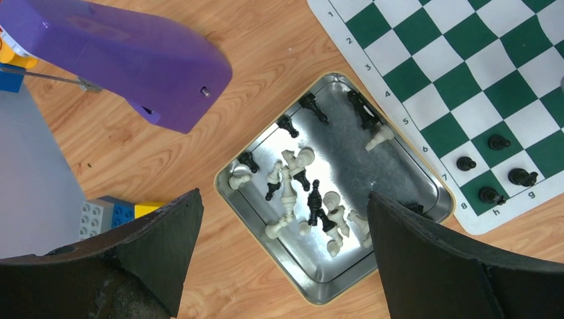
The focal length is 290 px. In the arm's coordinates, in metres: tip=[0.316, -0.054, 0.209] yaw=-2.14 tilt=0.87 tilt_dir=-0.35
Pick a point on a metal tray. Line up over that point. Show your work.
Metal tray: at (353, 171)
Going straight down, the gripper lands at: (325, 170)
Gap right in the picture ≈ 0.033 m
Gap up in the picture ≈ 0.001 m
Picture right, in the arm's axes = (cos(yaw), sin(yaw)) = (cos(-2.14), sin(-2.14)) = (-0.539, -0.842)
Picture up, in the arm's axes = (-sin(yaw), cos(yaw)) = (0.842, -0.539)
Move = gap right × picture right + gap up × picture up = 0.033 × (-0.539, -0.842) + 0.001 × (0.842, -0.539) = (-0.017, -0.028) m
Target = tip + move = (0.316, -0.054) + (-0.017, -0.028) = (0.299, -0.082) m
Distance to move = √((-0.017)² + (-0.028)²) = 0.033 m
Lined up already (within 0.02 m)? 0.033 ≥ 0.02, so no
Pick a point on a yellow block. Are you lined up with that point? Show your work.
Yellow block: at (141, 206)
Going straight down, the gripper lands at: (325, 170)
Gap right in the picture ≈ -0.231 m
Gap up in the picture ≈ -0.051 m
Picture right, in the arm's axes = (cos(yaw), sin(yaw)) = (cos(-2.14), sin(-2.14)) = (-0.539, -0.842)
Picture up, in the arm's axes = (-sin(yaw), cos(yaw)) = (0.842, -0.539)
Move = gap right × picture right + gap up × picture up = -0.231 × (-0.539, -0.842) + (-0.051) × (0.842, -0.539) = (0.082, 0.222) m
Target = tip + move = (0.316, -0.054) + (0.082, 0.222) = (0.398, 0.168) m
Distance to move = √(0.082² + 0.222²) = 0.237 m
Lined up (within 0.02 m)? 0.237 ≥ 0.02, so no
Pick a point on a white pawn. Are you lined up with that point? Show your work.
White pawn: at (384, 134)
Going straight down, the gripper lands at: (325, 170)
Gap right in the picture ≈ 0.065 m
Gap up in the picture ≈ 0.042 m
Picture right, in the arm's axes = (cos(yaw), sin(yaw)) = (cos(-2.14), sin(-2.14)) = (-0.539, -0.842)
Picture up, in the arm's axes = (-sin(yaw), cos(yaw)) = (0.842, -0.539)
Move = gap right × picture right + gap up × picture up = 0.065 × (-0.539, -0.842) + 0.042 × (0.842, -0.539) = (0.000, -0.077) m
Target = tip + move = (0.316, -0.054) + (0.000, -0.077) = (0.316, -0.131) m
Distance to move = √(0.000² + (-0.077)²) = 0.077 m
Lined up (within 0.02 m)? 0.077 ≥ 0.02, so no
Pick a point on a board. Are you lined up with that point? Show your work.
Board: at (455, 61)
Going straight down, the gripper lands at: (325, 170)
Gap right in the picture ≈ 0.136 m
Gap up in the picture ≈ 0.120 m
Picture right, in the arm's axes = (cos(yaw), sin(yaw)) = (cos(-2.14), sin(-2.14)) = (-0.539, -0.842)
Picture up, in the arm's axes = (-sin(yaw), cos(yaw)) = (0.842, -0.539)
Move = gap right × picture right + gap up × picture up = 0.136 × (-0.539, -0.842) + 0.120 × (0.842, -0.539) = (0.028, -0.179) m
Target = tip + move = (0.316, -0.054) + (0.028, -0.179) = (0.344, -0.233) m
Distance to move = √(0.028² + (-0.179)²) = 0.181 m
Lined up (within 0.02 m)? 0.181 ≥ 0.02, so no
